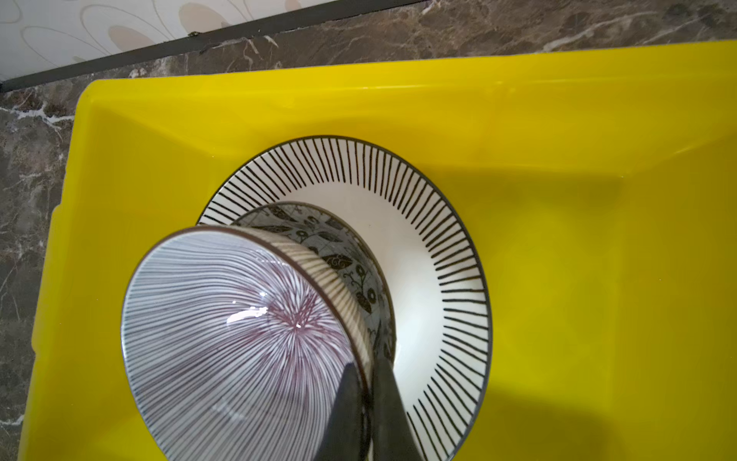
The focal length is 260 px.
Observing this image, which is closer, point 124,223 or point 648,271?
point 648,271

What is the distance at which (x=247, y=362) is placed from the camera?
0.14 metres

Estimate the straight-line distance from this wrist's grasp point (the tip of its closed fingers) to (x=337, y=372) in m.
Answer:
0.04

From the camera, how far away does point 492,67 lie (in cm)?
10.1

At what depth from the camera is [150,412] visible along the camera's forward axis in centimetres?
11.6

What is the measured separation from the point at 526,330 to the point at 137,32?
49.8 centimetres

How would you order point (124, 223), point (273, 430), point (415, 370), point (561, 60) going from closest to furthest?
point (561, 60)
point (273, 430)
point (415, 370)
point (124, 223)

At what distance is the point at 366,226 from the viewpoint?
0.17 m

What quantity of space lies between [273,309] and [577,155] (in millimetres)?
189

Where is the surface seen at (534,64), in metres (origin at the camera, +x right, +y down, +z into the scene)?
(0.063, -0.058, 0.097)

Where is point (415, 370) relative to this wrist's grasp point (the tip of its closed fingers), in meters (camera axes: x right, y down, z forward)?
(0.030, 0.031, 0.064)

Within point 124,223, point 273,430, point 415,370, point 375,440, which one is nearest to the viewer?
point 375,440

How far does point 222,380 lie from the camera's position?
0.436ft

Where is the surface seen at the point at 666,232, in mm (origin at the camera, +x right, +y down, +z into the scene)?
(154, 2, 133)

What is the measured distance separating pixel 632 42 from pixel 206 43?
37.8 cm

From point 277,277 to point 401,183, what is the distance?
84mm

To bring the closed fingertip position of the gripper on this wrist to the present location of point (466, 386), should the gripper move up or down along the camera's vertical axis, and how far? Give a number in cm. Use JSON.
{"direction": "down", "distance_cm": 2.5}

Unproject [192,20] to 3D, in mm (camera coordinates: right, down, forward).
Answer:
(-200, -220, 293)

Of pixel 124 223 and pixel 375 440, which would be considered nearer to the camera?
pixel 375 440

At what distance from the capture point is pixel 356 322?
3.32 inches

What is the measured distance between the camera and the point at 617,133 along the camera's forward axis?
120 mm

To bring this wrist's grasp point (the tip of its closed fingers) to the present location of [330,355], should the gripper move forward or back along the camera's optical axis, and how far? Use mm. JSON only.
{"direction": "forward", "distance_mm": 38}

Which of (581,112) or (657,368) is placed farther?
(657,368)

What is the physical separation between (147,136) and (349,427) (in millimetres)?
240

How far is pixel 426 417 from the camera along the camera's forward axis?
145 millimetres

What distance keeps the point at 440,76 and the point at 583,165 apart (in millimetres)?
114

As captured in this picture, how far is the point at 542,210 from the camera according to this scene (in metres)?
0.17
